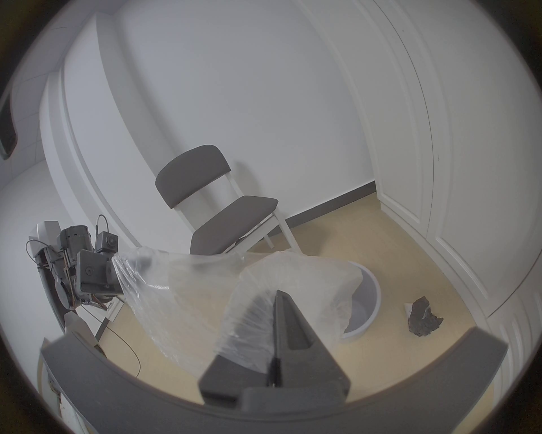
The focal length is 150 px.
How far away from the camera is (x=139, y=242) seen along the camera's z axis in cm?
87.5

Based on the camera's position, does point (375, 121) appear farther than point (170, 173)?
No

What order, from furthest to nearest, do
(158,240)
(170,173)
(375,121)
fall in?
(158,240) → (170,173) → (375,121)

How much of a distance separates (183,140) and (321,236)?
3.591ft

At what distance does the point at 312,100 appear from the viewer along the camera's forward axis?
67.6 centimetres

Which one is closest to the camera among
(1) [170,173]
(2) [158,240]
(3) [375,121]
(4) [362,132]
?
(3) [375,121]

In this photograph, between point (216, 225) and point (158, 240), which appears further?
point (158, 240)

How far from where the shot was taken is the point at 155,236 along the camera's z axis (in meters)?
0.829

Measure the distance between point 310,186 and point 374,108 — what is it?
60.2 cm

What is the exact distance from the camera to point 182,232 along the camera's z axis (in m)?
0.783

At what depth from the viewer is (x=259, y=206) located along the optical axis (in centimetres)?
55.0

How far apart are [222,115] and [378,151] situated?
2.827 ft

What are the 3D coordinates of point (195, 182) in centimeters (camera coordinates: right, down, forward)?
(-38.8, -17.8, 69.0)

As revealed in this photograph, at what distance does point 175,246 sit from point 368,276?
1.042 metres

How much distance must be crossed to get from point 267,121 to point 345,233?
801mm

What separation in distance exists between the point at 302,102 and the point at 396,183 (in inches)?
25.66

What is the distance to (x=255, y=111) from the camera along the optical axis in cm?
72.3

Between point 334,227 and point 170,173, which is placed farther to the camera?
point 334,227

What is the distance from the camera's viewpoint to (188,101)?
67.9 centimetres

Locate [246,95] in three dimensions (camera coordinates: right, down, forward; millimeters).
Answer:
(-140, -701, 675)

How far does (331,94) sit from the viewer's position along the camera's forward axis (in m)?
0.644

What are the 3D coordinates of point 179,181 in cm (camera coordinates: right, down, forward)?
(-46.2, -18.2, 65.2)

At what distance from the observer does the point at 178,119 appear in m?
0.731
